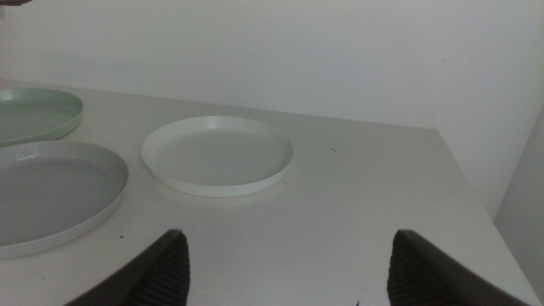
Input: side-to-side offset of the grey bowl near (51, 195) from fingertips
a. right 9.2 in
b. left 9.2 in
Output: b
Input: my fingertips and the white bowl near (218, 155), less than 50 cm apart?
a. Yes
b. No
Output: a
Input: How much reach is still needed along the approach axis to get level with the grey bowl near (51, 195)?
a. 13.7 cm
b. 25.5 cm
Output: b
